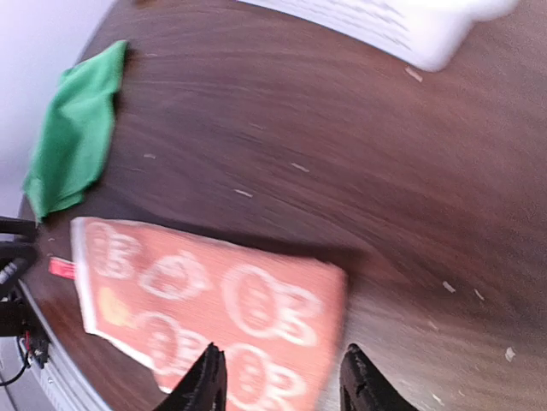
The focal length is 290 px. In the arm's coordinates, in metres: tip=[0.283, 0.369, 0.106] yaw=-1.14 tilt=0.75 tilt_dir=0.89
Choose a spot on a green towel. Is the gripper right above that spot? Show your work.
Green towel: pixel (78, 134)
Going straight down, the gripper lands at: (333, 323)
Error right in the image ≈ -0.325 m
Error up in the image ≈ 0.208 m
Image right, in the arm's axes = (cos(yaw), sin(yaw)) = (cos(-1.14), sin(-1.14)) = (0.418, -0.909)
Image up, in the arm's axes = (-sin(yaw), cos(yaw)) = (0.909, 0.418)
Move = error right × image right + error up × image up = -0.325 × (0.418, -0.909) + 0.208 × (0.909, 0.418) = (0.053, 0.382) m
Goal = tip + move = (0.283, 0.369) + (0.053, 0.382) = (0.336, 0.751) m
Distance to move = √(0.053² + 0.382²) = 0.386 m
Lined up (within 0.02 m)? 0.386 ≥ 0.02, so no
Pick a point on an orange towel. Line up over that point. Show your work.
Orange towel: pixel (196, 291)
Going straight down, the gripper lands at: (333, 323)
Error right in the image ≈ -0.099 m
Error up in the image ≈ 0.018 m
Image right, in the arm's axes = (cos(yaw), sin(yaw)) = (cos(-1.14), sin(-1.14)) = (0.418, -0.909)
Image up, in the arm's axes = (-sin(yaw), cos(yaw)) = (0.909, 0.418)
Move = error right × image right + error up × image up = -0.099 × (0.418, -0.909) + 0.018 × (0.909, 0.418) = (-0.025, 0.098) m
Goal = tip + move = (0.283, 0.369) + (-0.025, 0.098) = (0.258, 0.467) m
Distance to move = √((-0.025)² + 0.098²) = 0.101 m
Lined up already (within 0.02 m)? 0.101 ≥ 0.02, so no
